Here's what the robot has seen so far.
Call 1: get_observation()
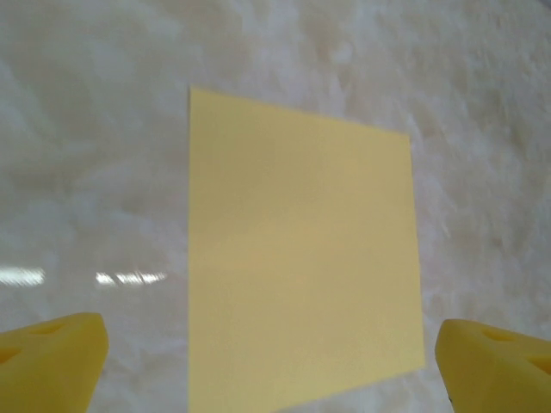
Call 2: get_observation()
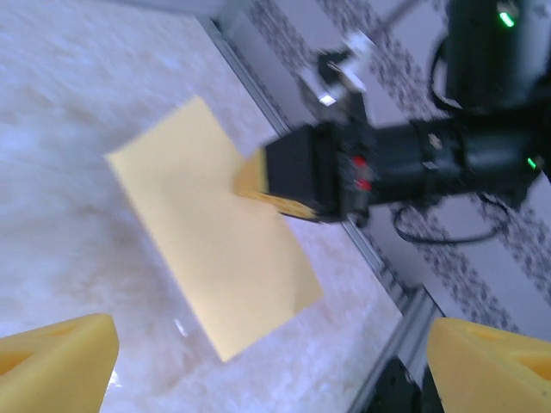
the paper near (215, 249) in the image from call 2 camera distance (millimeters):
254
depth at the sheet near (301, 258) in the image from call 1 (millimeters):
219
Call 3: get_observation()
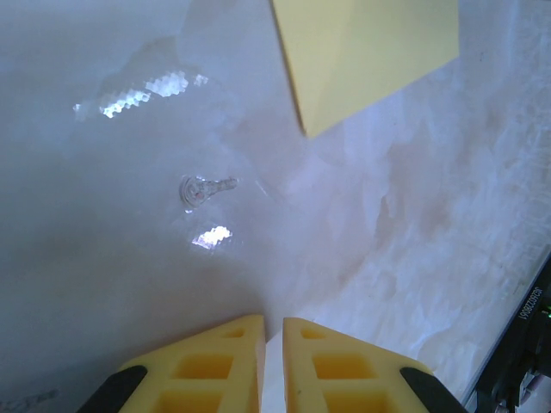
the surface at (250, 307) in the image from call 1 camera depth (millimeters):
198
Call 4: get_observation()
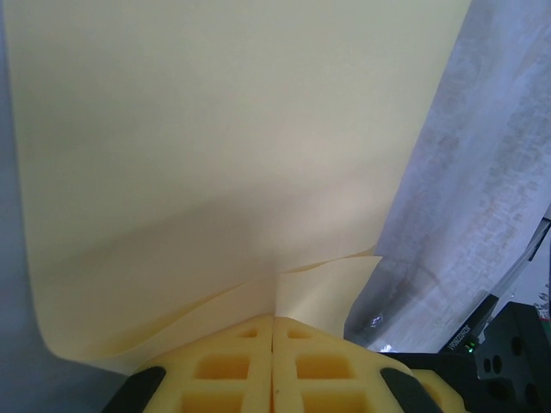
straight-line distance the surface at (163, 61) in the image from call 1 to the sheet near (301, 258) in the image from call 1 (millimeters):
143
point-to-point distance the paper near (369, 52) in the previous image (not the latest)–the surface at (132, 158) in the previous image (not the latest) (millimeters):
79
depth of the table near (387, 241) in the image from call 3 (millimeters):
130
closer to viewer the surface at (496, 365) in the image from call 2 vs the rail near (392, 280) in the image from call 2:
surface at (496, 365) in the image from call 2
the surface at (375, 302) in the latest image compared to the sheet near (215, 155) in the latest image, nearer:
sheet near (215, 155) in the latest image
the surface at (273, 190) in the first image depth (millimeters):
214
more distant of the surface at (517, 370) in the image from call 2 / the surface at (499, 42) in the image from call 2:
surface at (499, 42) in the image from call 2
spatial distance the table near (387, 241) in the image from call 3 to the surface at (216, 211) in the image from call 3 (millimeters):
78
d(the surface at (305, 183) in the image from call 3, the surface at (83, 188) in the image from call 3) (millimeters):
56
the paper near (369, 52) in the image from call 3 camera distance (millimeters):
103
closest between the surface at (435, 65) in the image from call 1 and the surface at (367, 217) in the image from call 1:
surface at (367, 217) in the image from call 1
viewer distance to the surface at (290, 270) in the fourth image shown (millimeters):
90
